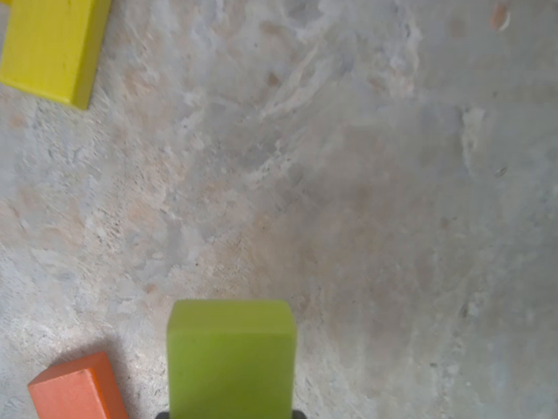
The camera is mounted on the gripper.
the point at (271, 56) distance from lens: 0.14 m
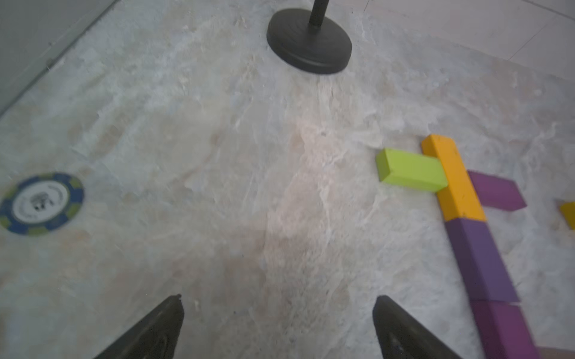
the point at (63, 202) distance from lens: 0.13 m
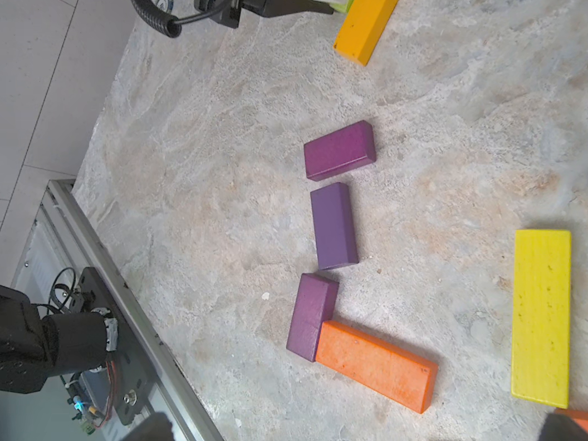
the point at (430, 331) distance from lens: 0.25 m
